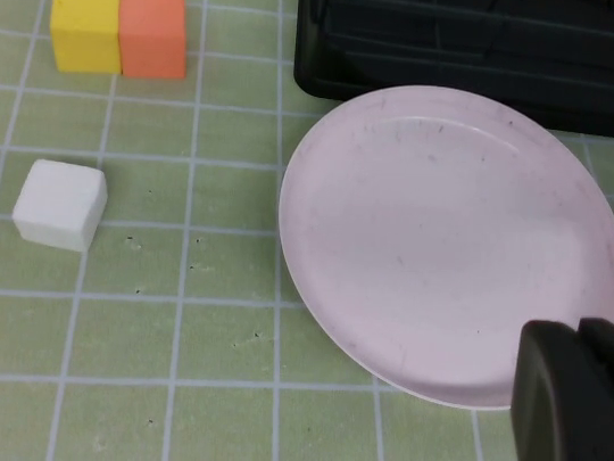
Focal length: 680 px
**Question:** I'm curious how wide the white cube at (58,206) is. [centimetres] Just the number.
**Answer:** 4

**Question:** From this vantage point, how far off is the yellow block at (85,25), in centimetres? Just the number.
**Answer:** 38

